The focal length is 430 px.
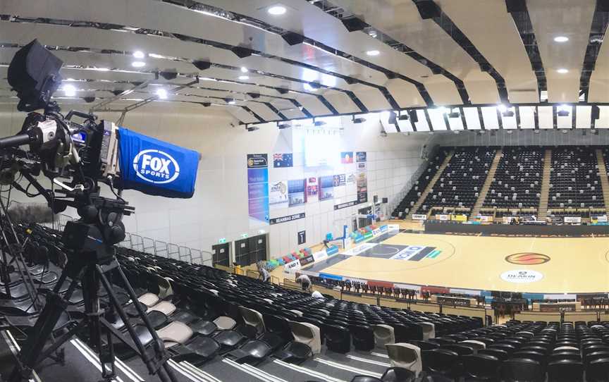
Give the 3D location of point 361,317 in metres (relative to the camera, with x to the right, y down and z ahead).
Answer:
(1.18, 2.59, 8.91)

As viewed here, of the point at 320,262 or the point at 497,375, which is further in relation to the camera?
the point at 320,262

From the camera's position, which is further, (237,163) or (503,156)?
(503,156)

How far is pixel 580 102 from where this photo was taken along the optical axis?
13.0 m

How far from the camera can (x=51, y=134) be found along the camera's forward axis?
2273 millimetres

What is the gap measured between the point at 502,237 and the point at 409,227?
7055 millimetres

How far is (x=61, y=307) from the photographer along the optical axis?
249cm

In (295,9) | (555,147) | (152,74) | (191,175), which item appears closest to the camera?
(191,175)

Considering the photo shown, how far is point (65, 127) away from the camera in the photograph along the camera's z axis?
7.65 feet

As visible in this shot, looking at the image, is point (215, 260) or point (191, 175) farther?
point (215, 260)

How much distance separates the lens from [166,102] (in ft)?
57.4

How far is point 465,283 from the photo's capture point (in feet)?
60.1

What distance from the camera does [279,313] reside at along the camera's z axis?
7.19 meters

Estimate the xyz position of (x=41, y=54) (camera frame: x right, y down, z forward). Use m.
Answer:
(-1.54, -0.80, 2.54)

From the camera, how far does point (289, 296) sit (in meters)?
12.2

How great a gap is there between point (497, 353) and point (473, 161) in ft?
124

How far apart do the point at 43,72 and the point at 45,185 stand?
44.6 feet

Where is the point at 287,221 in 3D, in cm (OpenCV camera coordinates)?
(-105, 186, 2631)

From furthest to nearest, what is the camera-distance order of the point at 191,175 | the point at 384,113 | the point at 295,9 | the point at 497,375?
the point at 384,113 > the point at 295,9 > the point at 497,375 > the point at 191,175

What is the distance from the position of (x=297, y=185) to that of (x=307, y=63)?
54.5ft

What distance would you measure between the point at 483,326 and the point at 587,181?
28.5 m

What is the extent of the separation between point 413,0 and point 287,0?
187 centimetres

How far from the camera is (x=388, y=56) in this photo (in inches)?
396
